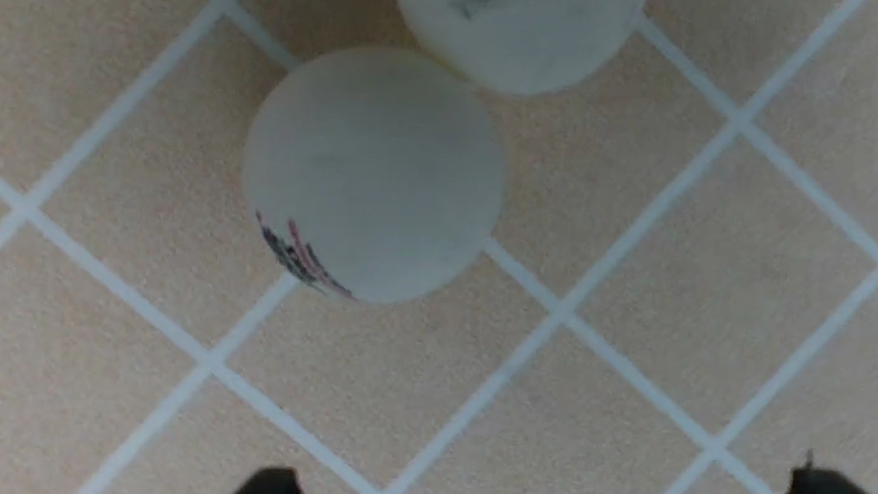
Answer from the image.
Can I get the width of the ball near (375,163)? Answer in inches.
1.5
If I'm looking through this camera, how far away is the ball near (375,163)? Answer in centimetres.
15.8
